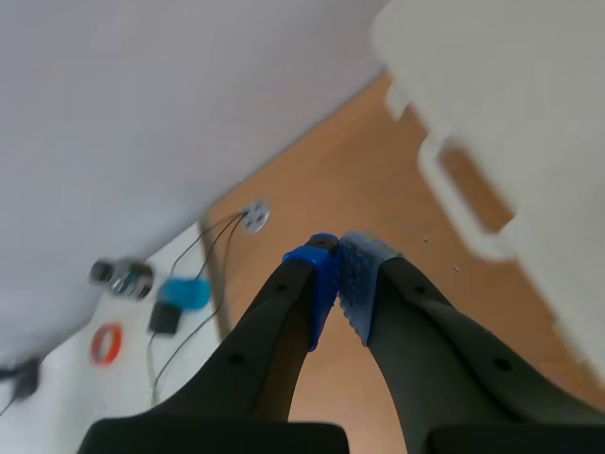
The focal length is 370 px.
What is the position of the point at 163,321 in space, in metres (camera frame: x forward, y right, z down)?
(0.730, -0.280, 0.171)

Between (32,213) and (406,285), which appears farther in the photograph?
(32,213)

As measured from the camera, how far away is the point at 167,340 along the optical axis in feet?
2.488

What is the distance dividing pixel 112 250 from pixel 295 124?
0.514 meters

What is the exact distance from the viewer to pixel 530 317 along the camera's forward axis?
0.453 metres

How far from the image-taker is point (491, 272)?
49.2 cm

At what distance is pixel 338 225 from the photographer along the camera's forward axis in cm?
64.1

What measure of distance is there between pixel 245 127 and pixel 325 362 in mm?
446

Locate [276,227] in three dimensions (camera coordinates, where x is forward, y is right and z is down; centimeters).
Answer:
(71.5, -5.5, -1.4)

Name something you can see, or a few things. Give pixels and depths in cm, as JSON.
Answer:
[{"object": "orange tape roll", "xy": [107, 344], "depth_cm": 85.5}]

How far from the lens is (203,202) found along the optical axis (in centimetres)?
83.1

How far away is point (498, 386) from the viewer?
6.1 cm

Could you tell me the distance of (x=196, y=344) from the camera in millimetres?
712

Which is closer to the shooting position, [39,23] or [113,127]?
[39,23]

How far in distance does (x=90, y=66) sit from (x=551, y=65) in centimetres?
57.3

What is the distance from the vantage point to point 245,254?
73.5 cm

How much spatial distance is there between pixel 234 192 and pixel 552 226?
0.643m

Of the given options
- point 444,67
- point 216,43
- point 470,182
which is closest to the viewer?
point 444,67
